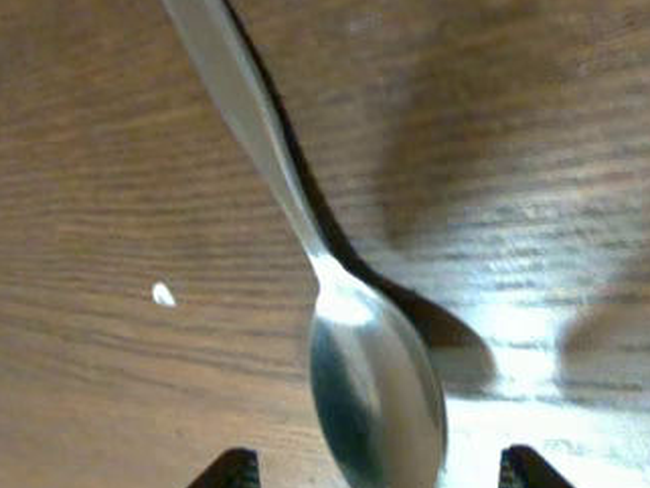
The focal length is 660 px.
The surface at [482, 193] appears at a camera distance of 8 centimeters.
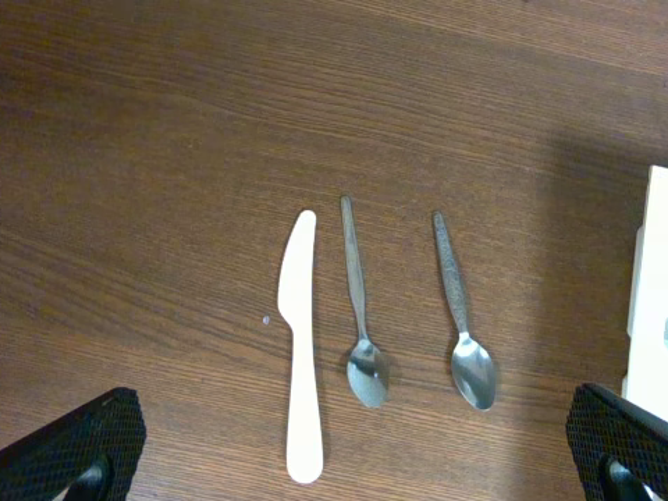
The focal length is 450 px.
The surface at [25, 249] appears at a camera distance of 31 centimeters.
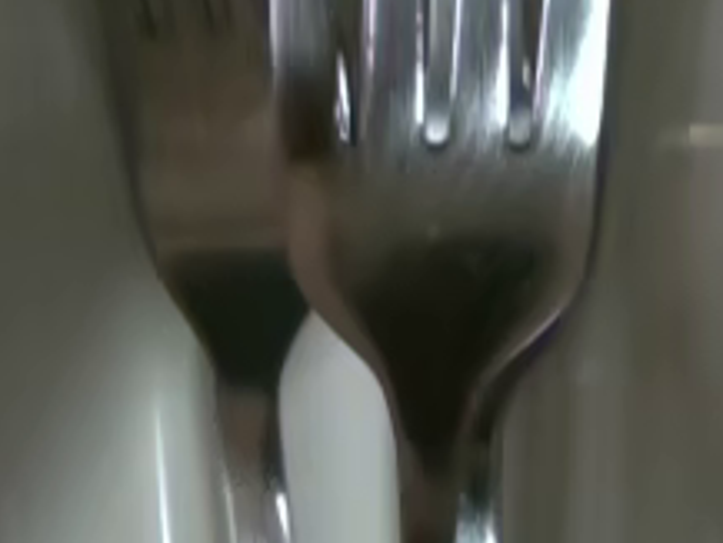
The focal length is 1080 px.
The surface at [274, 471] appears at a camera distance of 13 centimeters.
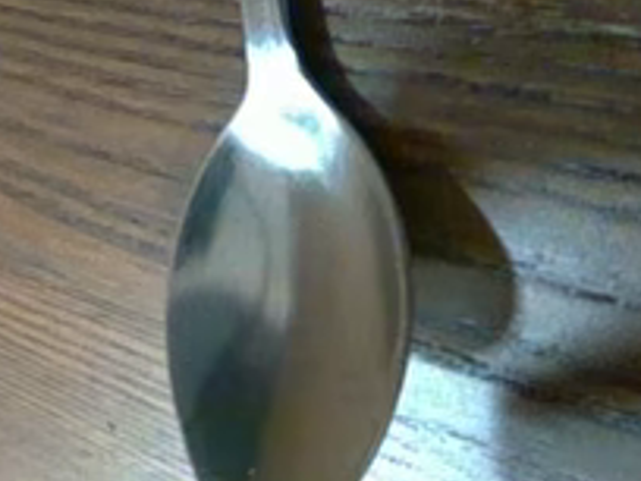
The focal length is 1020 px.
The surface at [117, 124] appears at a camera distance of 11 centimeters.
